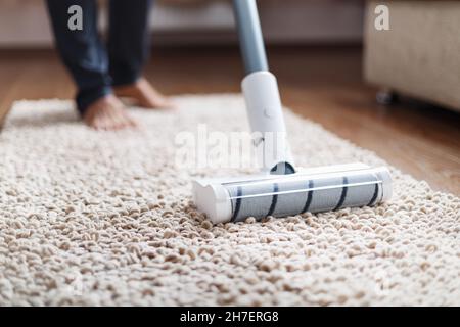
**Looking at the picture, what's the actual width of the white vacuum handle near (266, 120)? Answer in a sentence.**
My estimate is 0.04 m.

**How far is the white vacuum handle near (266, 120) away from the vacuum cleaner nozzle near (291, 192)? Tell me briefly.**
0.13 m or so.

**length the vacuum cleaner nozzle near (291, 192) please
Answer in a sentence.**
My estimate is 0.24 m.

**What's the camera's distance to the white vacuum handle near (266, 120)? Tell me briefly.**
Roughly 1.27 m.

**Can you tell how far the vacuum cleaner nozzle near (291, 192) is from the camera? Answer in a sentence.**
It's about 1.19 m away.

